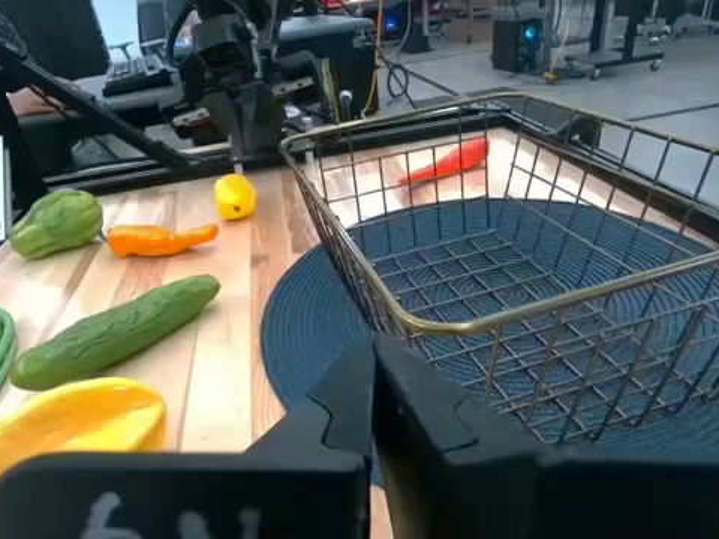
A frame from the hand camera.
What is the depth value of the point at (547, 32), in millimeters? 4675 millimeters
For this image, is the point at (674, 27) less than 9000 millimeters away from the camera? Yep
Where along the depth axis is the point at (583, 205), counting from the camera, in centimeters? 50.9 centimeters
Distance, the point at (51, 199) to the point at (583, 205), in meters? 0.585 meters
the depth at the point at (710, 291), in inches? 14.7 inches
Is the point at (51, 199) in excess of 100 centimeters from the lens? Nope
